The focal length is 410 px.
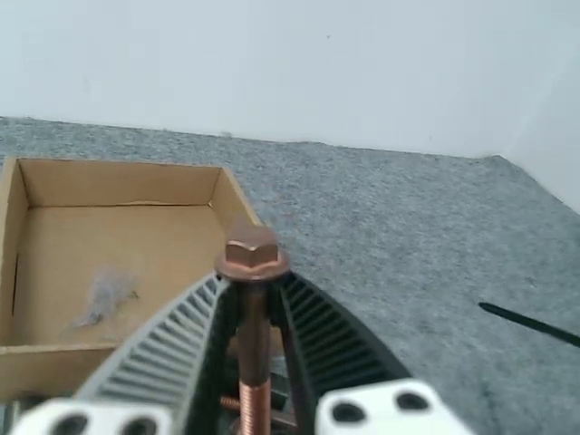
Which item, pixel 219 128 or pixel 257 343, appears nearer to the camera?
pixel 257 343

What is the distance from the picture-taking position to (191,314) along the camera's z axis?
0.324ft

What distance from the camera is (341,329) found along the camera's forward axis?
94mm

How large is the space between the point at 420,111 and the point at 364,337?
0.59 m

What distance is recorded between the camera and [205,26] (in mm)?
452

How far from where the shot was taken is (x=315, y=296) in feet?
0.35

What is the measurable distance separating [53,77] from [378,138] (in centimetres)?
43.2

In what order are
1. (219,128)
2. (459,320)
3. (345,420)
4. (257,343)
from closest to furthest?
(345,420) → (257,343) → (459,320) → (219,128)

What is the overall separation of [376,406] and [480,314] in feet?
1.21

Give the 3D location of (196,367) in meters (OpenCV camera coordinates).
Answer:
(-0.019, 0.029, 0.082)

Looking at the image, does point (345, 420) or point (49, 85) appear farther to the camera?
point (49, 85)

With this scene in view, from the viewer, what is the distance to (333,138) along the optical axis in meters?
0.60

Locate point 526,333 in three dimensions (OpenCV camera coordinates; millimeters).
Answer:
(225, 108, 388)

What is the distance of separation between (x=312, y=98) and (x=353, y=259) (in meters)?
0.25

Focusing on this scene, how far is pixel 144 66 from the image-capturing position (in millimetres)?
461

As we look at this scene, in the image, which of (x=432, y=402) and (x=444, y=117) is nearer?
(x=432, y=402)

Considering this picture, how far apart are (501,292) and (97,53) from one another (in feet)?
1.63

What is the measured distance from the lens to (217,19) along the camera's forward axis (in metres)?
0.45

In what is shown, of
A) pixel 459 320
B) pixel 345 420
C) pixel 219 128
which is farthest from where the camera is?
pixel 219 128

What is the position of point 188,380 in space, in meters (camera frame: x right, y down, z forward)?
(-0.019, 0.031, 0.079)

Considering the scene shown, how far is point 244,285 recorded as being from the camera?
11.4cm

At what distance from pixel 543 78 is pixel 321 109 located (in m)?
0.37

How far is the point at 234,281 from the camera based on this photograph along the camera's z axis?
0.372ft
